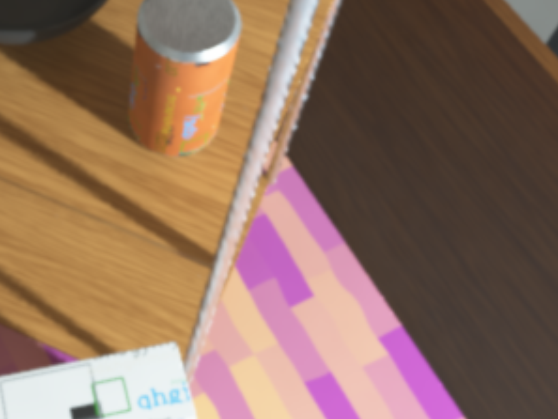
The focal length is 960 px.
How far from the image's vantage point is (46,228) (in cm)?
98.2

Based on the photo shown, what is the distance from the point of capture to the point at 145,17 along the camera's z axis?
0.593 m

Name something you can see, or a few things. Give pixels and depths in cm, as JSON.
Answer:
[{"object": "can", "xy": [181, 66], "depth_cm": 59.2}]

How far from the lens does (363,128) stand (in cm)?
136.6

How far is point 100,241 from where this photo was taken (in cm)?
98.7

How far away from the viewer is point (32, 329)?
93.0 cm

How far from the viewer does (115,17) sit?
741 millimetres
